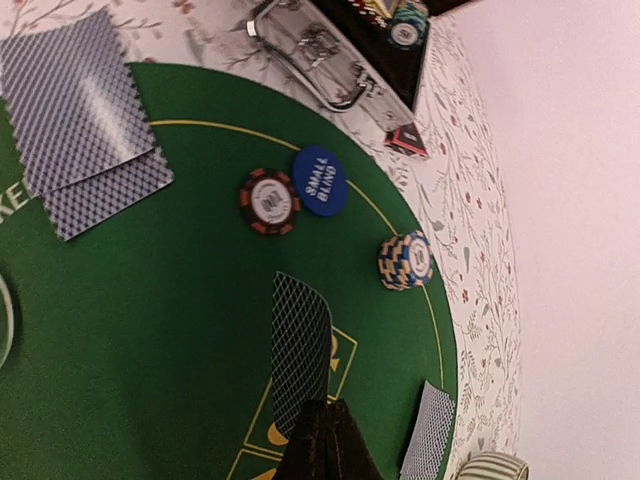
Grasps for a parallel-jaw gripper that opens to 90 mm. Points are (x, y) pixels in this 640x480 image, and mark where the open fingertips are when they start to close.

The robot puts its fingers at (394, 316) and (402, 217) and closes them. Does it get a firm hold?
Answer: Yes

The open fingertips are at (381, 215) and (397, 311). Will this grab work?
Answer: Yes

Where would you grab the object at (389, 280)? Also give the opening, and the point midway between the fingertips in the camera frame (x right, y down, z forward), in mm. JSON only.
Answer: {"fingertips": [[387, 222], [396, 304]], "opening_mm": 63, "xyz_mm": [53, 19, 253]}

